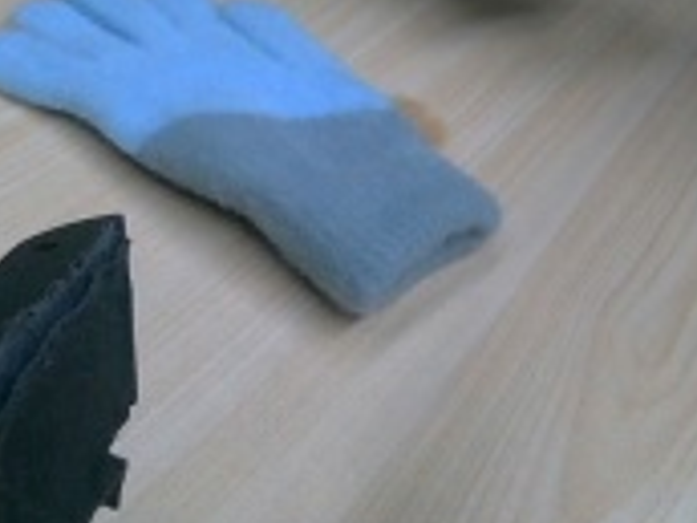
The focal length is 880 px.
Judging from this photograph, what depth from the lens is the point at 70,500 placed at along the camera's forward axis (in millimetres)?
81

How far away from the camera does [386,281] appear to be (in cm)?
18.8

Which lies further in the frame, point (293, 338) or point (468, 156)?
point (468, 156)

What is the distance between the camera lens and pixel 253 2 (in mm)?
254

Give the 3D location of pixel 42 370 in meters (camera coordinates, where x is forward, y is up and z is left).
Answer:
(0.073, -0.009, 0.025)

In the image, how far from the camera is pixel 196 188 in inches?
7.85

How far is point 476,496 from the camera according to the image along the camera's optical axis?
0.566ft

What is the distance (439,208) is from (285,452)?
6.9 cm

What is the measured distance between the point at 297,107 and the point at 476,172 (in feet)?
0.18

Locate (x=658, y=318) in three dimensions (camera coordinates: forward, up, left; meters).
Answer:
(0.219, -0.014, -0.078)

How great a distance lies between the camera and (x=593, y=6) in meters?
0.33

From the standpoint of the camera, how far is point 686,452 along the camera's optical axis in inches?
7.59

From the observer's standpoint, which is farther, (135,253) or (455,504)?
(135,253)

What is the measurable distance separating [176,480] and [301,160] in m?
0.08

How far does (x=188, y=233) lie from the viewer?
0.20 meters

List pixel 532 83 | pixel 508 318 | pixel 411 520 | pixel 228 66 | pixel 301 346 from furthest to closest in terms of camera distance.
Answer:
pixel 532 83 → pixel 228 66 → pixel 508 318 → pixel 301 346 → pixel 411 520

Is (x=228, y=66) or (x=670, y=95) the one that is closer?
(x=228, y=66)

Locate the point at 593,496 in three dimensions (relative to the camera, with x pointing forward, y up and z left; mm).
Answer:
(179, -47, -50)

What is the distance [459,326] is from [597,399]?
0.03m

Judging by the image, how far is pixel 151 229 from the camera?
0.648 feet

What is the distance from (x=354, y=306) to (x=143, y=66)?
0.09 meters

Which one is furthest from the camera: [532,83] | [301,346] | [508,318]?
[532,83]

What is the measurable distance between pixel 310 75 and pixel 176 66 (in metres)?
0.04
